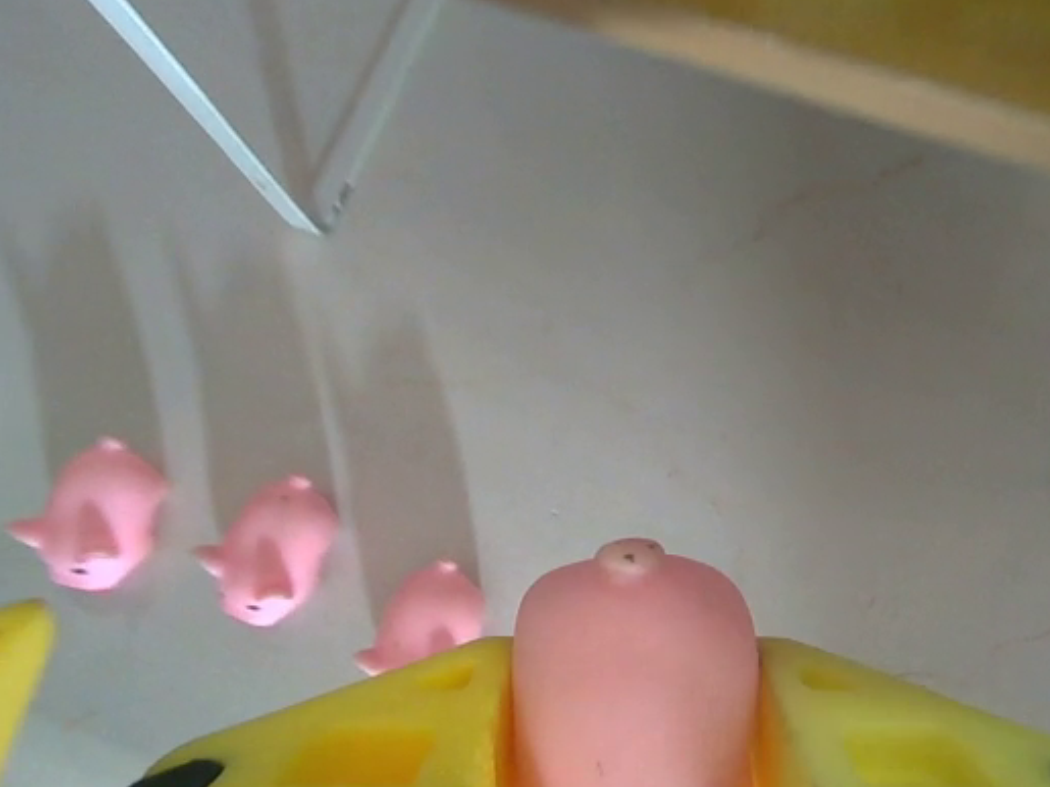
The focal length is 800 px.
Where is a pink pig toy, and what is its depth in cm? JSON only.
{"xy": [94, 533], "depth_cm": 24.5}
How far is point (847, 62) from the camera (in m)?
0.121
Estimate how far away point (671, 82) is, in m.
0.303
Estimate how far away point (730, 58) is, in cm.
12.8
